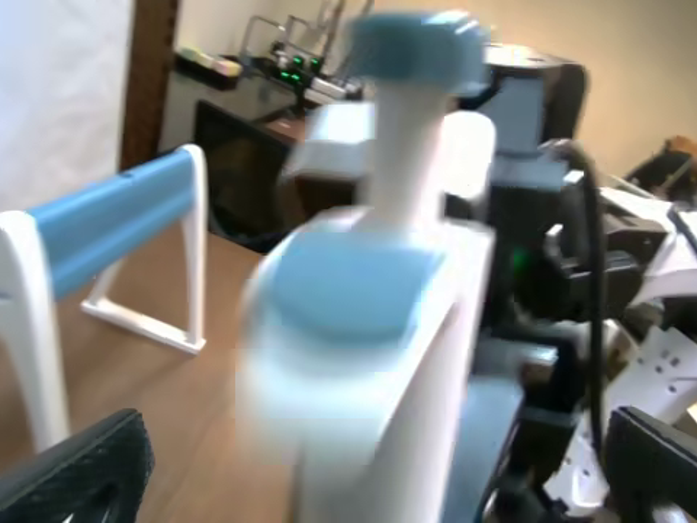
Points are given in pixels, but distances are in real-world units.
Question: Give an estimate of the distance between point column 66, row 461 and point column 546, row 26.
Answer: ~2.85 meters.

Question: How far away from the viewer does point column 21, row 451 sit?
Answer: ~0.47 meters.

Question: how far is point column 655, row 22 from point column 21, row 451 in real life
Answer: ~2.93 meters.

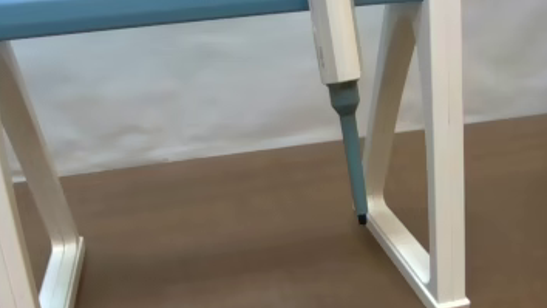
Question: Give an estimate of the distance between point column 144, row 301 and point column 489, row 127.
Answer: ~0.51 meters.

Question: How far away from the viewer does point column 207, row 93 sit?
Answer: ~0.62 meters.

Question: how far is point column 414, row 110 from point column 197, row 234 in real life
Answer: ~0.36 meters.

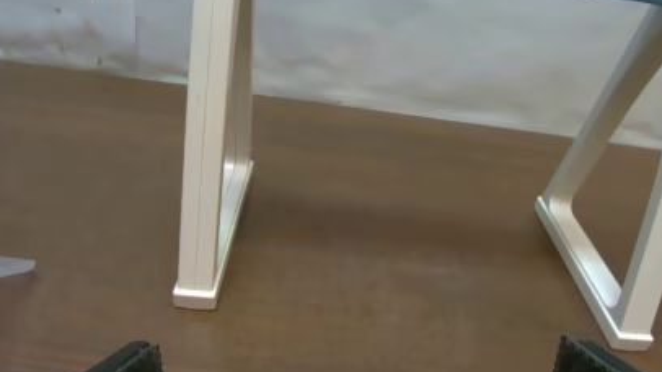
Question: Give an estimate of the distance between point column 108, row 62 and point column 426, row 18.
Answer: ~0.36 meters.

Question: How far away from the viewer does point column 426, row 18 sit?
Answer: ~0.59 meters.

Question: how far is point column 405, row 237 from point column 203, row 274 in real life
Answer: ~0.17 meters.

